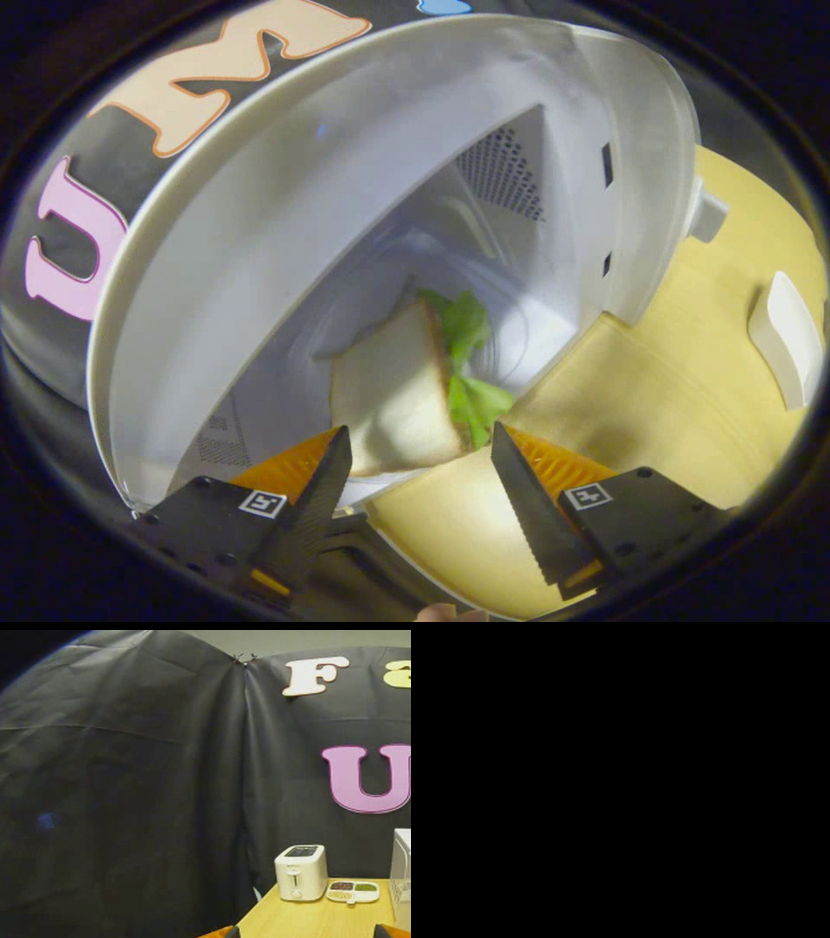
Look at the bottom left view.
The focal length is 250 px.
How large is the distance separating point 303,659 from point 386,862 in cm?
91.5

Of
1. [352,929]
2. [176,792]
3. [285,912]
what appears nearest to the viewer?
[352,929]

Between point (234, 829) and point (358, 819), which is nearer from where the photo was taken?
point (358, 819)

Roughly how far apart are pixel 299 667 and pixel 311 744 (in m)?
0.368

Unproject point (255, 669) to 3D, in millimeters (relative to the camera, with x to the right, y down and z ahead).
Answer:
(150, -537, 923)

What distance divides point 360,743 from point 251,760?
395 mm

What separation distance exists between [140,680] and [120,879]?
643 mm

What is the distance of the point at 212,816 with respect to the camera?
2.842ft

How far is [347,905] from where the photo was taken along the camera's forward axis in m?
0.491

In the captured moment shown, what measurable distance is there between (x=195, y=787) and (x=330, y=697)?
0.565 metres

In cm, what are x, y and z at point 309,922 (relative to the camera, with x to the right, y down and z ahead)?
(22.3, 36.4, 45.5)

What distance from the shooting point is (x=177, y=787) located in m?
0.776

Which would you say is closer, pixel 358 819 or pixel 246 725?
pixel 358 819

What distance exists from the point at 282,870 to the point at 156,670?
80.9 cm

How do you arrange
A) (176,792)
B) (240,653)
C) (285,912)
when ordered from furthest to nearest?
(240,653) → (176,792) → (285,912)

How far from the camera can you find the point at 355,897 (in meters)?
0.516

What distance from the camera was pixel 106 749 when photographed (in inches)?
25.24

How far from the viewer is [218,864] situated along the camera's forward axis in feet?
2.765

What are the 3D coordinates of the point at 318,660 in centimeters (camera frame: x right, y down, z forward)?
(34.7, -55.6, 77.1)

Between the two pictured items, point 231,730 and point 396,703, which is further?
point 231,730

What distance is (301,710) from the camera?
2.632 feet

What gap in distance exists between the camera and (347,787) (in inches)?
27.70

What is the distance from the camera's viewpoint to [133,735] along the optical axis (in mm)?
700
